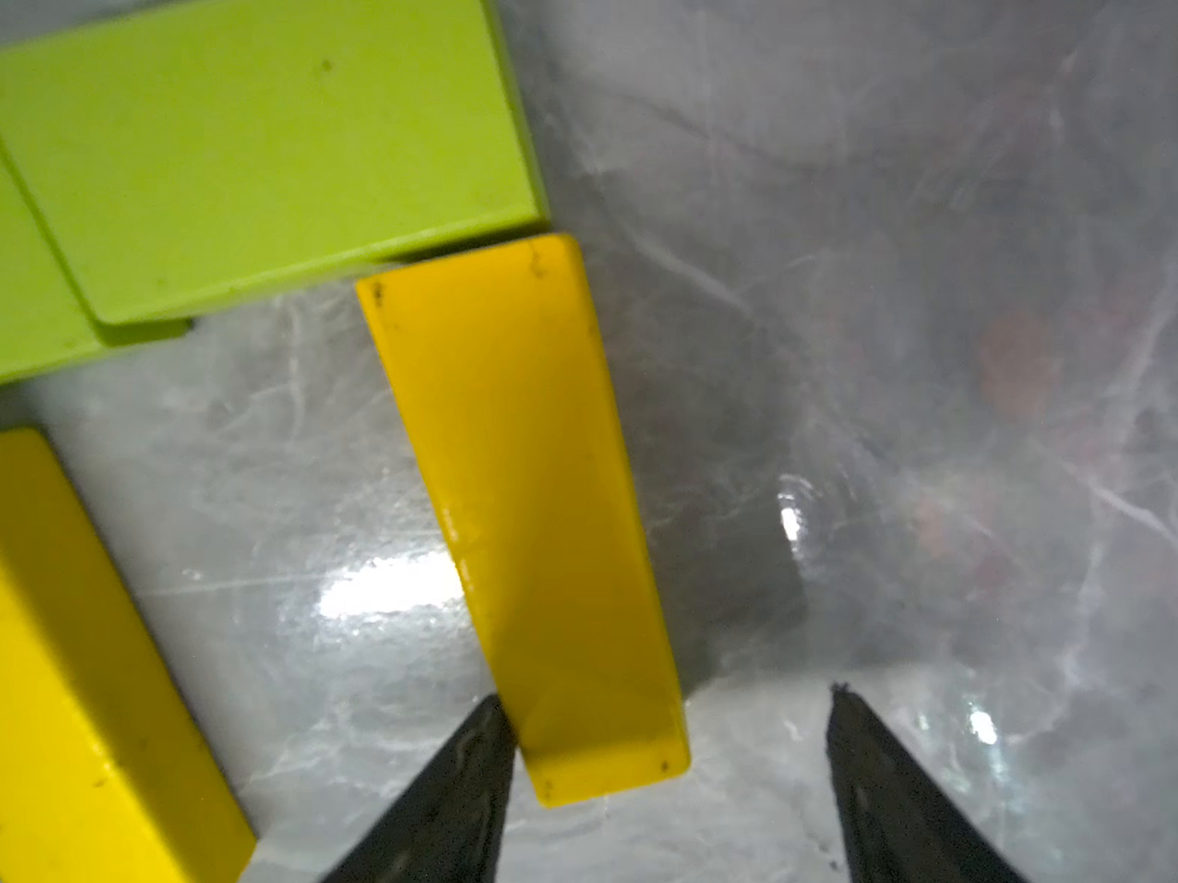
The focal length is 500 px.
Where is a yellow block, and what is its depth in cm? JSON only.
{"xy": [482, 322], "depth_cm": 6.9}
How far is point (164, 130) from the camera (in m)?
0.06
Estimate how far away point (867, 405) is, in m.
0.09
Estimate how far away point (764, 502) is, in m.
0.10
